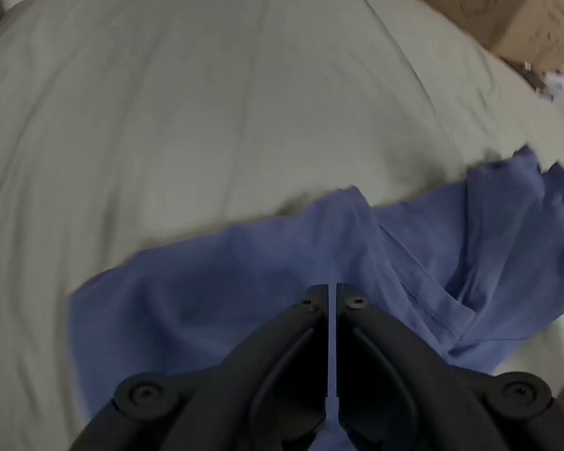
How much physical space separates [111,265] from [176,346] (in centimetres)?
6.8

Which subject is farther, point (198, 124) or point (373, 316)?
point (198, 124)

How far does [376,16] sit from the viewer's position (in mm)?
385

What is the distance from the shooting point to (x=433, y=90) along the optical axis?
0.289m

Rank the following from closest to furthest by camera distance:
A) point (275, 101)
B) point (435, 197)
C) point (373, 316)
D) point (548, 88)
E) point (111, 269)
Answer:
point (373, 316), point (111, 269), point (435, 197), point (275, 101), point (548, 88)

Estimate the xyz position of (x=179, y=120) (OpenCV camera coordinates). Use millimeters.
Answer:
(-95, -89, 216)

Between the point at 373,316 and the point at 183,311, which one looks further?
the point at 183,311

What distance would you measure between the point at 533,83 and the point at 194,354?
0.892 metres

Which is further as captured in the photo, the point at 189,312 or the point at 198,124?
the point at 198,124

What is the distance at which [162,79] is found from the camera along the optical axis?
23.7cm

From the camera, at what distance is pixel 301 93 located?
24.8 centimetres

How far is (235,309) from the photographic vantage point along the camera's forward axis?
0.536 feet

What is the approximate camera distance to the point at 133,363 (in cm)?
14.3

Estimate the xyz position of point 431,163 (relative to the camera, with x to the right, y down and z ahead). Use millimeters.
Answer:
(147, -58, 228)

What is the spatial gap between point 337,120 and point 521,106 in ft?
1.440

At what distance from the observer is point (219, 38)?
0.916 feet

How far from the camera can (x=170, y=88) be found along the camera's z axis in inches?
9.14

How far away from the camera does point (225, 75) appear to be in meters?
0.248

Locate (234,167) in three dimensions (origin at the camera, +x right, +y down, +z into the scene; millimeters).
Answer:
(-38, -44, 203)

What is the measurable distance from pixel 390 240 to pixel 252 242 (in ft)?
0.310

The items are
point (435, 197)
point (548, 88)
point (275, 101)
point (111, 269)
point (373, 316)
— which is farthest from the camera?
point (548, 88)

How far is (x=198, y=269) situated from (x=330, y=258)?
8.4cm

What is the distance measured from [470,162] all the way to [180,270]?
0.298 metres
